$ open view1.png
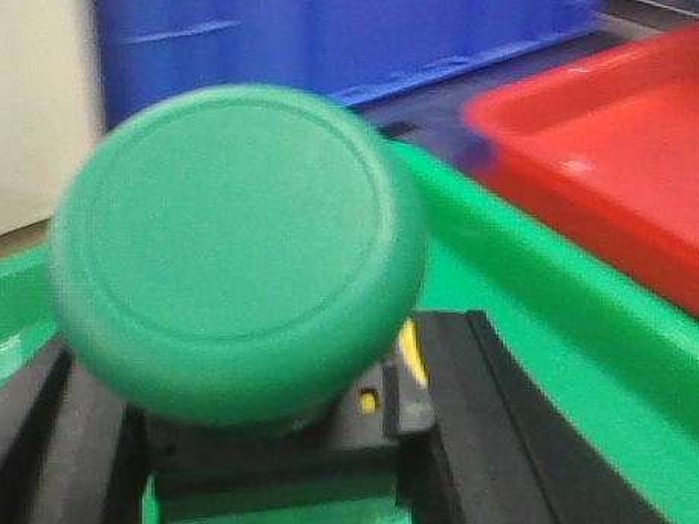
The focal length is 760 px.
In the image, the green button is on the left.
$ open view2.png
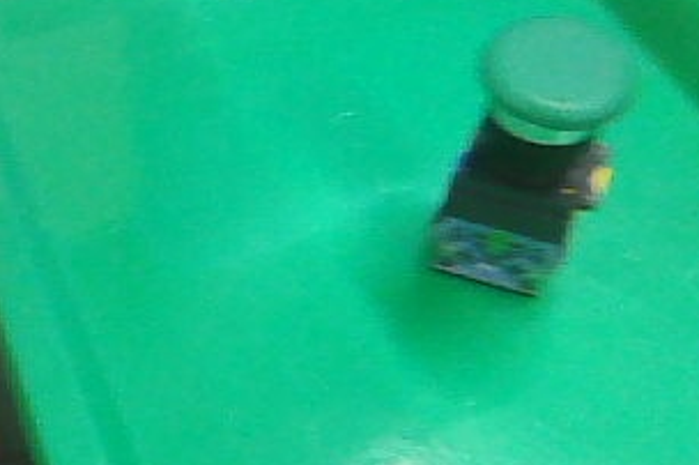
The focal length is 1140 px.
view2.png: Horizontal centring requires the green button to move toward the left.
